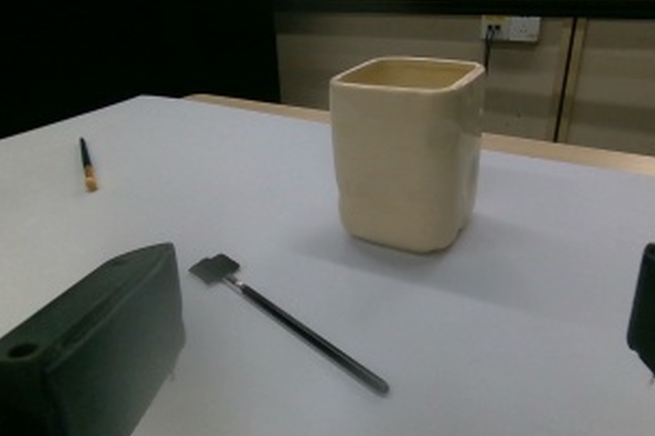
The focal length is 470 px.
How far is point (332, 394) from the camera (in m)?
0.218
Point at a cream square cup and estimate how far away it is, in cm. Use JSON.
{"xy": [405, 152], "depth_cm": 27.2}
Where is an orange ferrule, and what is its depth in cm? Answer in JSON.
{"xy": [86, 165], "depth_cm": 46.0}
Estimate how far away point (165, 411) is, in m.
0.214
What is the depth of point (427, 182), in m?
0.278
